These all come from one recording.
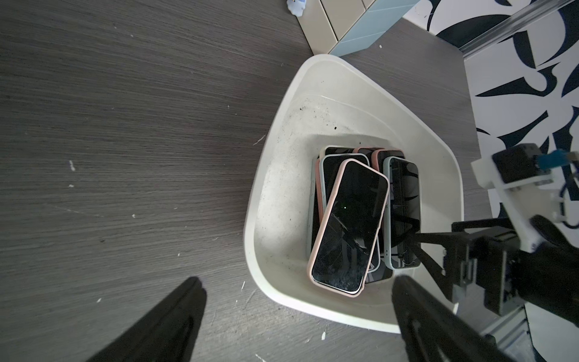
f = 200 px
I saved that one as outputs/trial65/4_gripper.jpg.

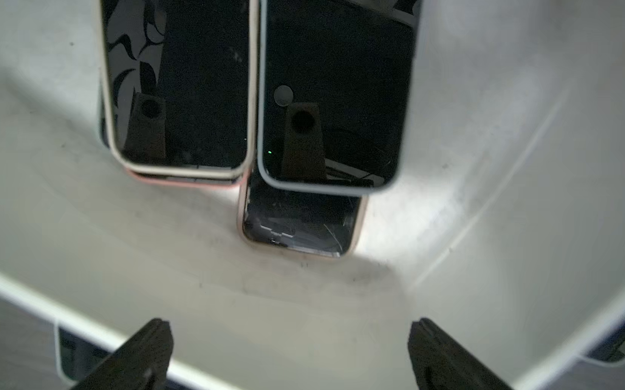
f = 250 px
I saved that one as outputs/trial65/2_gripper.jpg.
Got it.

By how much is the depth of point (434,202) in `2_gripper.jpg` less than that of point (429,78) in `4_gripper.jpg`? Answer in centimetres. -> 35.0 centimetres
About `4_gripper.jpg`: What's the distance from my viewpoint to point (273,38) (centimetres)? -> 31.0 centimetres
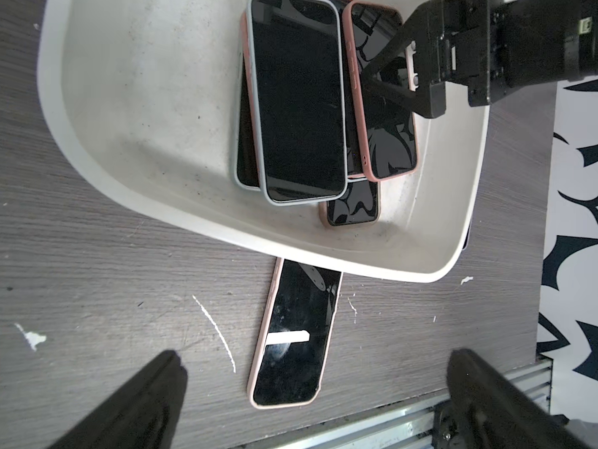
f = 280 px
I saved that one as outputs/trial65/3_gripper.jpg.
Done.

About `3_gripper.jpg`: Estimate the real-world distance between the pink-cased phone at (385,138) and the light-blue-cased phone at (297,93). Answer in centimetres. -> 9.1 centimetres
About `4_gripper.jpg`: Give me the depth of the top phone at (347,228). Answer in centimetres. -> 24.3 centimetres
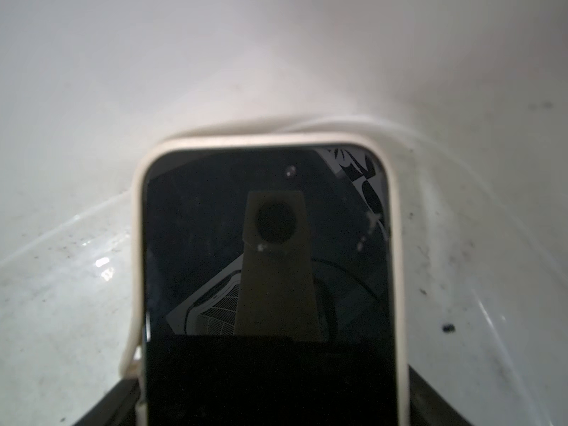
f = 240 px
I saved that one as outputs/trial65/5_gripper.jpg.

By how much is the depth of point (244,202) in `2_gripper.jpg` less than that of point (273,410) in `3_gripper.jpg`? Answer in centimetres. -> 12.4 centimetres
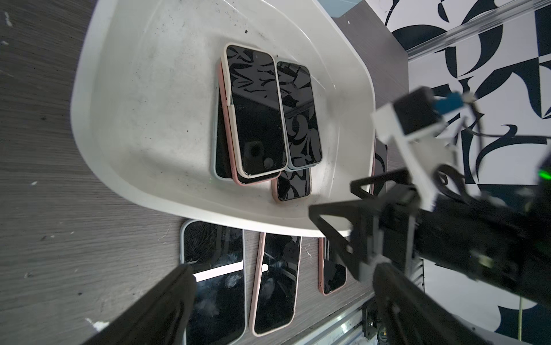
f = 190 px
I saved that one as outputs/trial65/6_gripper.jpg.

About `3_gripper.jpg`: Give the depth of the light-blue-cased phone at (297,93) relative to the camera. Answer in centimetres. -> 22.5 centimetres
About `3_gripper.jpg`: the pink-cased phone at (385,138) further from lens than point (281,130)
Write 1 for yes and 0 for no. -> 1
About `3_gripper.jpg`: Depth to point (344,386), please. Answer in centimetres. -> 32.4 centimetres
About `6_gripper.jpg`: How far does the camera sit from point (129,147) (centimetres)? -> 18.6 centimetres
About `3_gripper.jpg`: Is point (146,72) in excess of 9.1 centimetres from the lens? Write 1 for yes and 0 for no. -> 1
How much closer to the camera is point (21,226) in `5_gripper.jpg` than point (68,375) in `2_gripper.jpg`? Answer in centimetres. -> 10.9 centimetres
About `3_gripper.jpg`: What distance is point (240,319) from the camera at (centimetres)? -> 25.9 centimetres
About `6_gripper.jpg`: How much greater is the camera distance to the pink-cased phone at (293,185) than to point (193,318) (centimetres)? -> 8.7 centimetres
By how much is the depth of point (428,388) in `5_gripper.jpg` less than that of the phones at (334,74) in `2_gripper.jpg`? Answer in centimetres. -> 5.6 centimetres
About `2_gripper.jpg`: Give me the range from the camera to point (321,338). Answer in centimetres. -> 15.1 centimetres
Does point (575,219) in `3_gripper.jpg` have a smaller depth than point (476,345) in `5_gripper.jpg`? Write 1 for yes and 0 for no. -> 0
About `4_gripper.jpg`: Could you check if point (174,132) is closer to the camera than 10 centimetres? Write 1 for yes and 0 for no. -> 0
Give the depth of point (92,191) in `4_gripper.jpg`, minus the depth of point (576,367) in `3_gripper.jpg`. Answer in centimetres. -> -38.0 centimetres
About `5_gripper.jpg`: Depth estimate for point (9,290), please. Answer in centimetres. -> 9.8 centimetres
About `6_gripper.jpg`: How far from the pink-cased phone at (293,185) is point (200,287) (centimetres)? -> 17.3 centimetres
